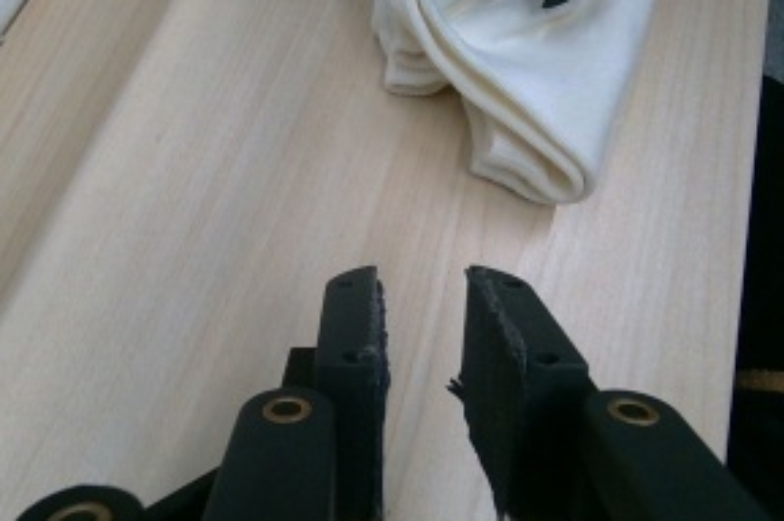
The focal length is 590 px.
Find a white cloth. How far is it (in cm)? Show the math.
Pixel: (538, 66)
Endpoints: (386, 77), (630, 77)
Size in pixels = 630 - 386 = 244 px
Physical size ≈ 7.0 cm
Distance from the camera = focal length * physical size / size in pixels = 590 * 7.0 / 244 = 16.9 cm
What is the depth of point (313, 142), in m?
0.169
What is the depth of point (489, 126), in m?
0.163
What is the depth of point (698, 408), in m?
0.155
